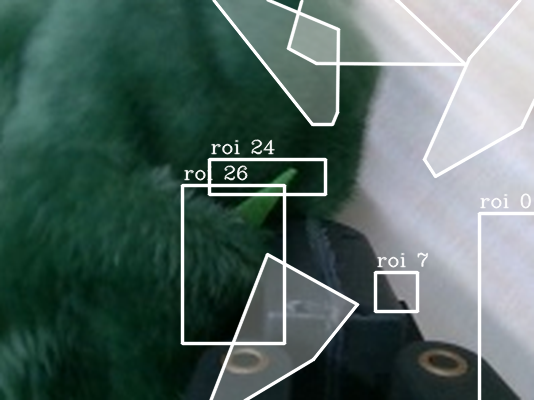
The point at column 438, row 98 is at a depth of fourteen centimetres.
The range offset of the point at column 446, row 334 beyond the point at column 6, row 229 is three centimetres.
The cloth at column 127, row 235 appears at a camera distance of eight centimetres.
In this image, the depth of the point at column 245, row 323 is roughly nine centimetres.
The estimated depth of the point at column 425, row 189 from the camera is thirteen centimetres.
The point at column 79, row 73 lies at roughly nine centimetres from the camera.
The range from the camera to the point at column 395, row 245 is thirteen centimetres.
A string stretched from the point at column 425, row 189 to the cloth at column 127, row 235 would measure seven centimetres.
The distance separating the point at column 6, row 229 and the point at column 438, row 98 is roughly ten centimetres.
